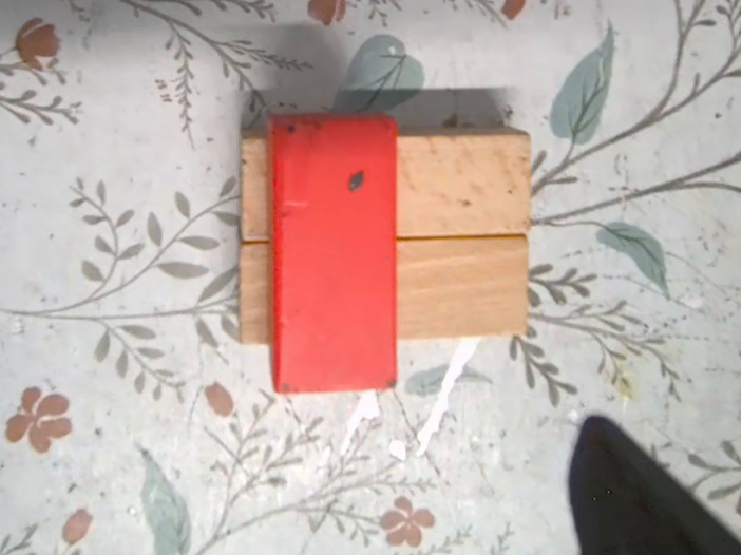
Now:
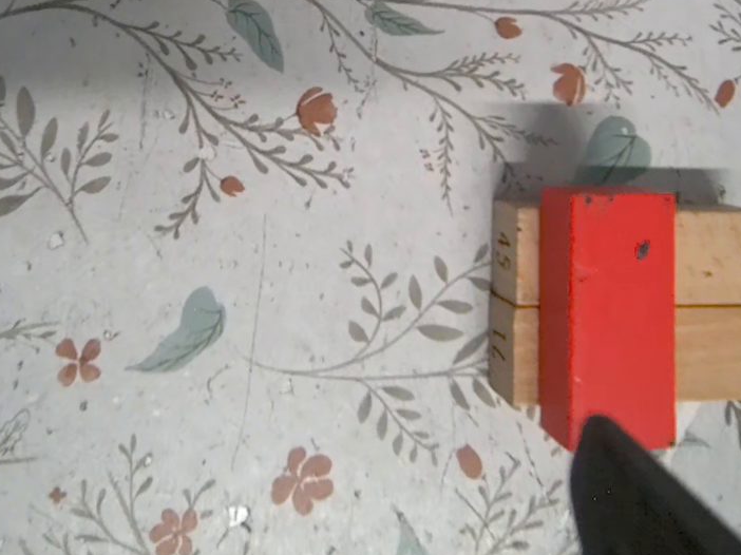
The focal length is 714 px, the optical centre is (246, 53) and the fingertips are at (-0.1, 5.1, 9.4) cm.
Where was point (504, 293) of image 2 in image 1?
[241, 228]
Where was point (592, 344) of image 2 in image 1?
[300, 281]
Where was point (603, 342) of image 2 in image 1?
[311, 280]
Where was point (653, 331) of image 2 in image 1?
[371, 267]
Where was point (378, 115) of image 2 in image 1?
[107, 45]
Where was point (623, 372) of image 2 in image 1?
[333, 310]
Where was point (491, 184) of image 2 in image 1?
[237, 113]
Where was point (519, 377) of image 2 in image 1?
[248, 315]
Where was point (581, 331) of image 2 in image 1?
[288, 268]
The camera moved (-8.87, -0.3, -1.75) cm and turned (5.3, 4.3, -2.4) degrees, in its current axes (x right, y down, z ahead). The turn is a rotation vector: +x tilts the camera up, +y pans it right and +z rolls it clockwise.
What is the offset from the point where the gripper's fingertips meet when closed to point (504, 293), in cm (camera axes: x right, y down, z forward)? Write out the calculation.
Same point in image 1: (241, 228)
Lens distortion: small
Without the rotation = (241, 228) rotated by (-5.3, -4.3, 2.4) degrees = (177, 299)
Parallax in x = 177 - 504 = -327 px
Pixels from centre = 177 - 246 = -69 px
Depth = (focal length * move right - pixels from centre * move ahead) / parallax = (714 * (-8.87) - (-69) * (-1.75)) / (-327) = (-6333.18 - 120.75) / (-327) = -6453.93 / (-327) = 19.7 cm
Right of the camera: about 7.1 cm
Down from the camera: about 6.2 cm
From the fingertips = (right, down, depth) - fingertips = (7.1, 6.2, 19.7) - (-0.1, 5.1, 9.4) = (7.2, 1.1, 10.3) cm
Between the fingers? no
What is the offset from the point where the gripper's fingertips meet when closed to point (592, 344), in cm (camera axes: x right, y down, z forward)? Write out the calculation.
Same point in image 1: (300, 281)
Lens distortion: small
Without the rotation = (300, 281) rotated by (-5.3, -4.3, 2.4) degrees = (236, 357)
Parallax in x = 236 - 592 = -356 px
Pixels from centre = 236 - 246 = -10 px
Depth = (focal length * move right - pixels from centre * move ahead) / parallax = (714 * (-8.87) - (-10) * (-1.75)) / (-356) = (-6333.18 - 17.5) / (-356) = -6350.68 / (-356) = 17.8 cm
Right of the camera: about 8.7 cm
Down from the camera: about 6.8 cm
From the fingertips = (right, down, depth) - fingertips = (8.7, 6.8, 17.8) - (-0.1, 5.1, 9.4) = (8.8, 1.7, 8.4) cm
Between the fingers? no
